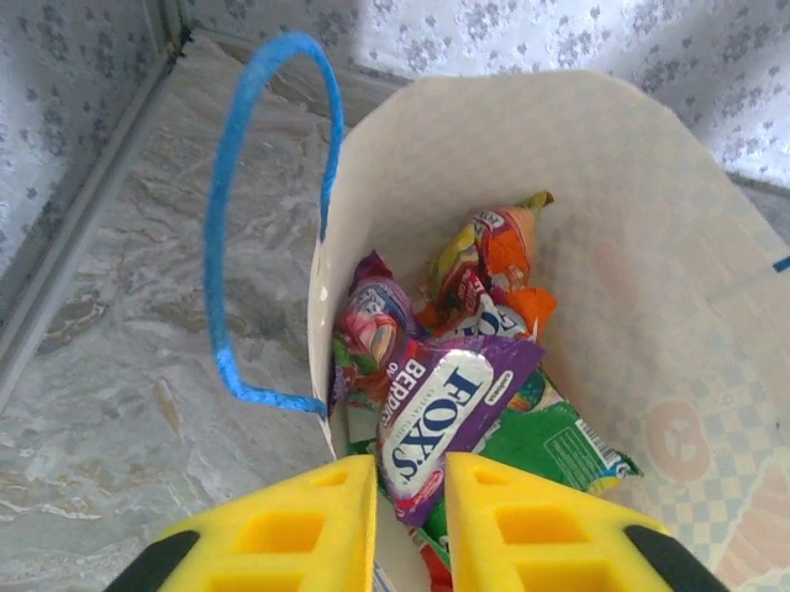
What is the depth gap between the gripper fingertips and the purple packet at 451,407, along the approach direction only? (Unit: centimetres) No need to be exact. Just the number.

15

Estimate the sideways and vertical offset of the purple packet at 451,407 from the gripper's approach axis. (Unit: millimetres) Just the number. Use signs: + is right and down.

[+25, +105]

